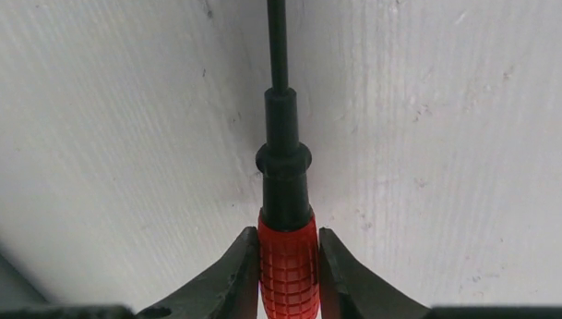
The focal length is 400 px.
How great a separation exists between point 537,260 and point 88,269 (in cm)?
23.0

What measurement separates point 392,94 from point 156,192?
10.5cm

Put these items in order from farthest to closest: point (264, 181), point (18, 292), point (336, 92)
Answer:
point (18, 292)
point (336, 92)
point (264, 181)

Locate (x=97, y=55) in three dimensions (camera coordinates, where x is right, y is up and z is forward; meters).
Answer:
(-0.061, 0.035, 0.137)

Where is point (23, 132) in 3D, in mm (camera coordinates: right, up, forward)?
(-98, 10, 155)

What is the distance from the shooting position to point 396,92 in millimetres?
143

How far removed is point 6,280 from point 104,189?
7.6cm

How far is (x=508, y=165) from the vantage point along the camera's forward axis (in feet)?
0.528

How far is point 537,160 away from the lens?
15.9 centimetres

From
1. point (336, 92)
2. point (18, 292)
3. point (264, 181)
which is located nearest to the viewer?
point (264, 181)

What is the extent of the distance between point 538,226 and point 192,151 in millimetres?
162

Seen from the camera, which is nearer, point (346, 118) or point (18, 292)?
point (346, 118)

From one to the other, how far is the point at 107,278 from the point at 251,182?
0.333 feet

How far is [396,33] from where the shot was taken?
0.131m

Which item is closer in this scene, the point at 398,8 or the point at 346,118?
the point at 398,8

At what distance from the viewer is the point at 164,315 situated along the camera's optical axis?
0.068m

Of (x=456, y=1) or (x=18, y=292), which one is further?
(x=18, y=292)

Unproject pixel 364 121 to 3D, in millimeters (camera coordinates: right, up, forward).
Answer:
(32, 14, 150)

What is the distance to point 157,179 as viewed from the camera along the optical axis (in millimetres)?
168

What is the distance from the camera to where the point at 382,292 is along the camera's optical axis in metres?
0.081

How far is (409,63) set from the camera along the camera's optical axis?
13.7cm

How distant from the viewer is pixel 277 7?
0.388 ft

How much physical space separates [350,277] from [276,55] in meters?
0.068
